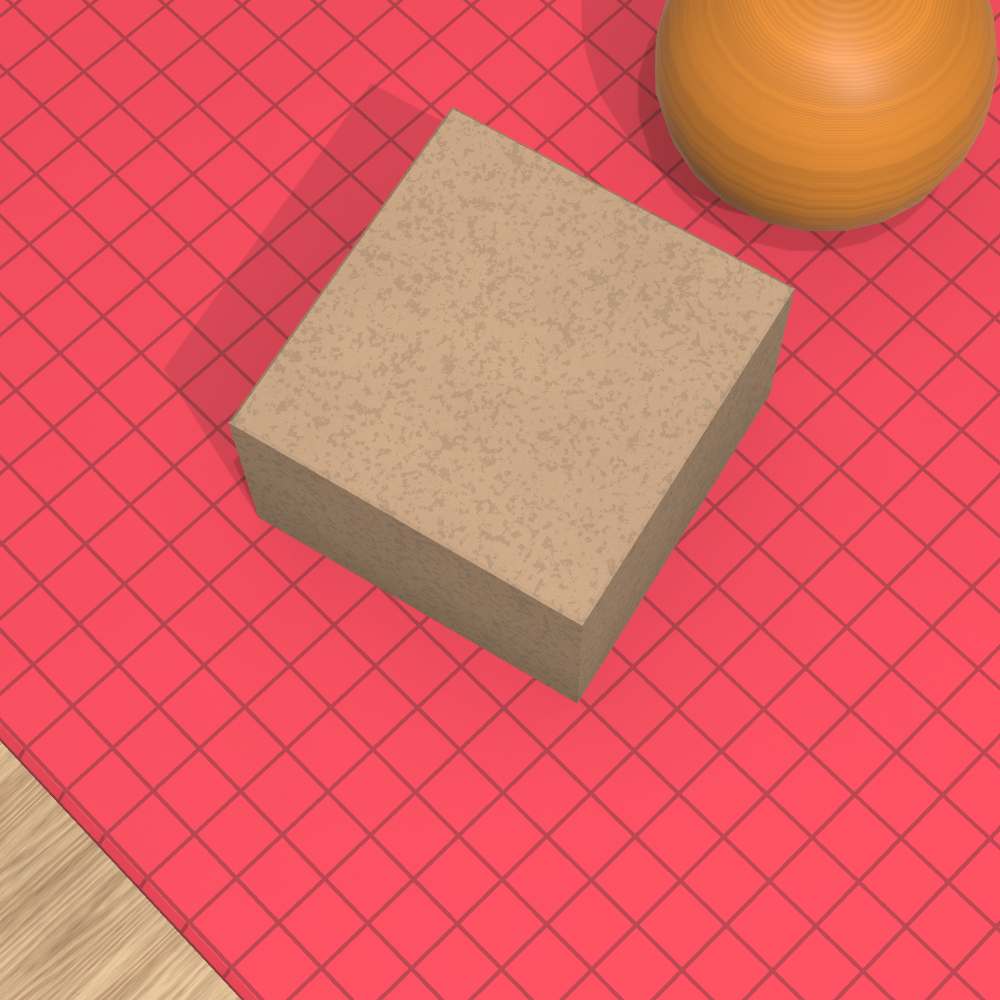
Can the hand, opened 10in, get around the box seen at (512,400)? True or false? -> True.
How far does the box seen at (512,400) lie from the point of view of this shot? -> 19.8in.
